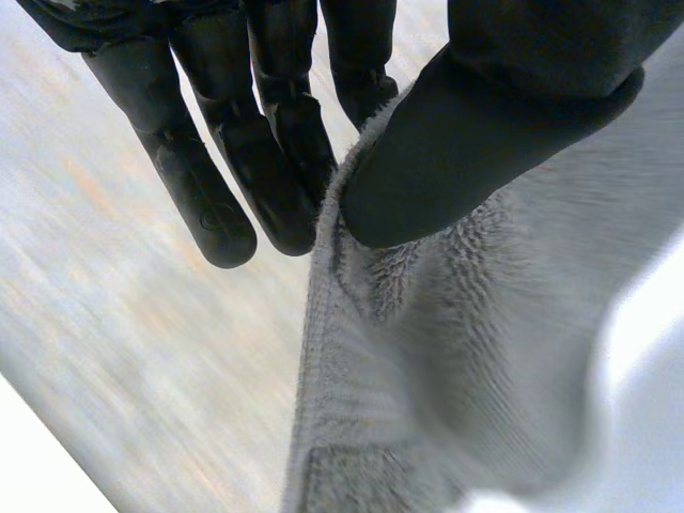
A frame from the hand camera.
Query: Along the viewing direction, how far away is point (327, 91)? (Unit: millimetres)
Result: 600 millimetres
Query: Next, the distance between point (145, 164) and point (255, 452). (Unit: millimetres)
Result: 411 millimetres
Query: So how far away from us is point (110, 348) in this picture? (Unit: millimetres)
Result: 537 millimetres
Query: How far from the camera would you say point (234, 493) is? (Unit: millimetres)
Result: 544 millimetres
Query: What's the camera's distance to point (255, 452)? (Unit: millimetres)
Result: 551 millimetres
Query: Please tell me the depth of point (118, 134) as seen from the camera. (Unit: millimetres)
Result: 556 millimetres
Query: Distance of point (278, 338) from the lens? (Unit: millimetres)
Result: 565 millimetres
